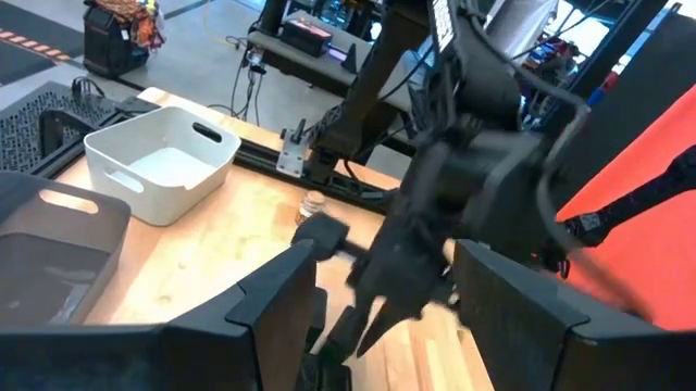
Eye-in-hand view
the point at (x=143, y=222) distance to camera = 483 millimeters.
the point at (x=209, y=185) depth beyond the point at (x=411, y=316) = 293 millimeters.
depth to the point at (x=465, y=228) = 228 millimeters.
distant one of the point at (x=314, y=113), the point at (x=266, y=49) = The point at (x=314, y=113).
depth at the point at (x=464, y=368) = 518 millimeters.
